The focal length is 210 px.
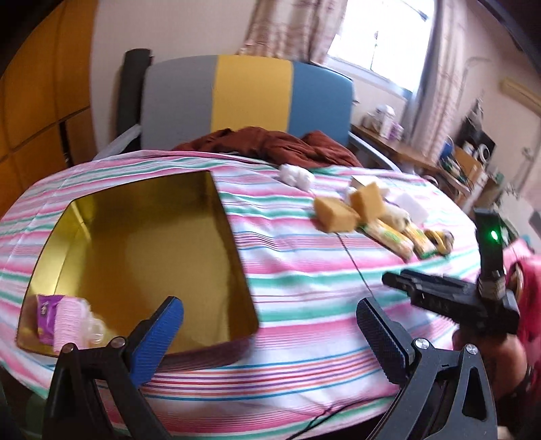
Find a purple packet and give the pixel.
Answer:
(46, 311)

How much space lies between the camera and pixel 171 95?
75.1cm

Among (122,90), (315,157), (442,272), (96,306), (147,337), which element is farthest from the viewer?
(122,90)

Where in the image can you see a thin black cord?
[355, 261]

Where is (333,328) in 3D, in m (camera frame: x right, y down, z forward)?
(0.068, 0.098, 0.199)

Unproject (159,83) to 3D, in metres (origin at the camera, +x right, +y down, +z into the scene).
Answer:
(-0.537, -0.750, 0.705)

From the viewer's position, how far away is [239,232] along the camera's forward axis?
0.952 ft

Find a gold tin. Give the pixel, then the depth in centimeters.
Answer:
[135, 244], 25.3 centimeters

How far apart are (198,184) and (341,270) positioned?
0.259 meters

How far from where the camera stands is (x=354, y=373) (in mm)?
163

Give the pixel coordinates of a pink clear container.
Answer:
[71, 325]

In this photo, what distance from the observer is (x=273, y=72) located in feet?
2.587

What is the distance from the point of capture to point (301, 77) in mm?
823

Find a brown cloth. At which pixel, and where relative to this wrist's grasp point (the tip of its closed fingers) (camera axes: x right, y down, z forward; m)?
(271, 146), offset (0.005, -0.251, 0.332)

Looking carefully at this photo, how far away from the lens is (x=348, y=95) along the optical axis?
911 millimetres

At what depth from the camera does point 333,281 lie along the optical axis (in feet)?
0.809

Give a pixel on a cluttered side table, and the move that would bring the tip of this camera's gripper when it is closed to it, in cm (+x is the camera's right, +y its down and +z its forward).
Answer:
(420, 158), offset (98.7, -54.8, 89.1)

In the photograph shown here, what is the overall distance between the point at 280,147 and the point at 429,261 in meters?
0.411

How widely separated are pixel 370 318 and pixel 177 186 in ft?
1.072

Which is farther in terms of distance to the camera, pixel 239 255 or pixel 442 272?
pixel 442 272

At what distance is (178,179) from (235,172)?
150mm

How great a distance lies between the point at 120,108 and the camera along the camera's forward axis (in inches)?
29.60

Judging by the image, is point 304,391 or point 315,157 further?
point 315,157
